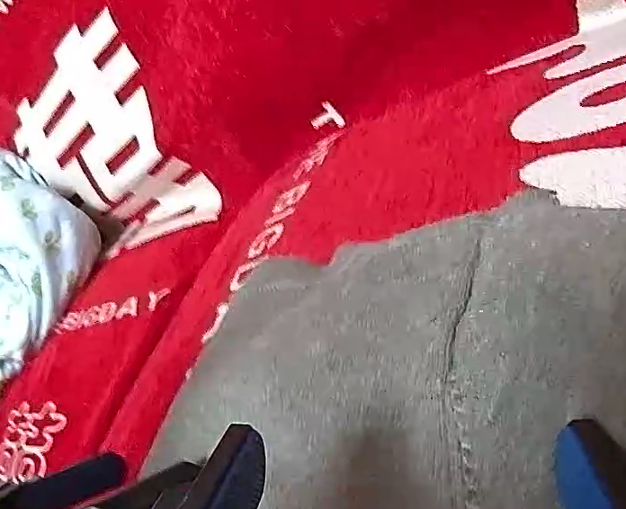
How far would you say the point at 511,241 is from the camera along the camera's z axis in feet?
0.474

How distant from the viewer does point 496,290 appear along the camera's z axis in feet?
0.447

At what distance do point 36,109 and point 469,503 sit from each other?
2.569 feet

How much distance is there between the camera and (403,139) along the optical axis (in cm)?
36.9

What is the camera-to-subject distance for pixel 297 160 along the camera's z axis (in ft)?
1.681

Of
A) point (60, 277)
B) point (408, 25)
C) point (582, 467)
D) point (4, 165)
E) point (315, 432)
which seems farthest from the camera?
point (4, 165)

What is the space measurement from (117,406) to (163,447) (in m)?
0.276

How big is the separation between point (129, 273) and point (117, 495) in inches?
19.23

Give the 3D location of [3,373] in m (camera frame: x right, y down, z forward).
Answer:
(-0.423, 0.148, 0.650)

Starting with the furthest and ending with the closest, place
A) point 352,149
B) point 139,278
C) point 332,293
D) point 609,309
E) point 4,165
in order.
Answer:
point 4,165 > point 139,278 > point 352,149 > point 332,293 > point 609,309

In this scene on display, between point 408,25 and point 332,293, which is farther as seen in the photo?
point 408,25

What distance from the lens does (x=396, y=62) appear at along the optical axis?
0.408 m

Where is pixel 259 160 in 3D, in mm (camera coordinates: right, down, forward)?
(-55, -95, 555)

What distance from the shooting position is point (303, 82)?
45.2 centimetres

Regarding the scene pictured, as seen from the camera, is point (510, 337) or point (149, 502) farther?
point (149, 502)

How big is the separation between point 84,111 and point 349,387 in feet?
2.035

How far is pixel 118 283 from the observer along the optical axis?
0.624 meters

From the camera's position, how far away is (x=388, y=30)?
379 millimetres

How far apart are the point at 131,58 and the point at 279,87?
21.7cm

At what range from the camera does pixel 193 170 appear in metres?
0.611

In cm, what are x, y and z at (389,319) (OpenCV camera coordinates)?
(2.2, 1.9, 16.0)

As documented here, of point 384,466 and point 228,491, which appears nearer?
point 228,491

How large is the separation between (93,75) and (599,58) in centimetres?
54.9
